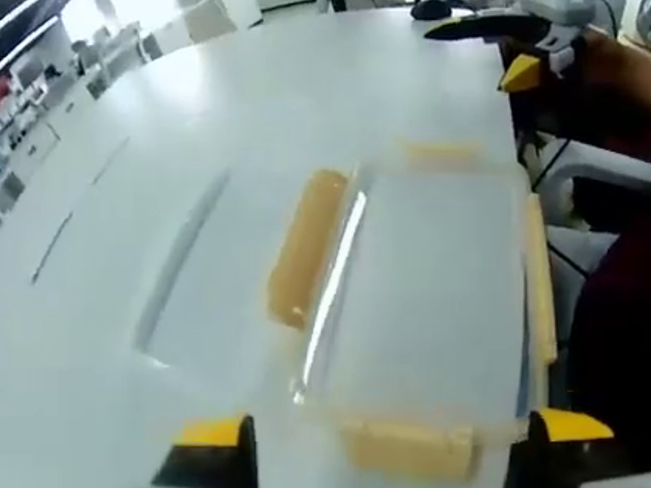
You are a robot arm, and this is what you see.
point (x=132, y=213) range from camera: 32.9 centimetres
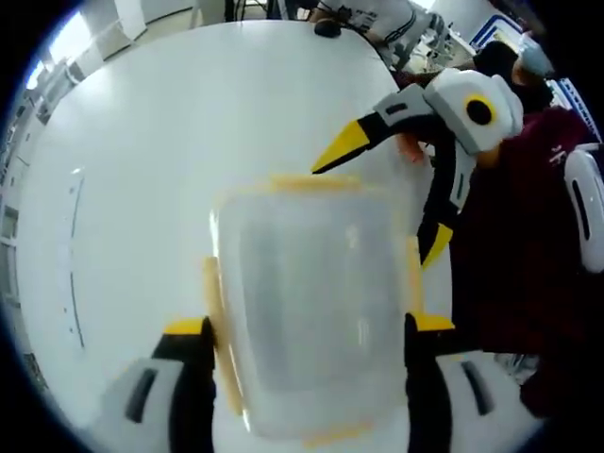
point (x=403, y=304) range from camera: 20.5 centimetres
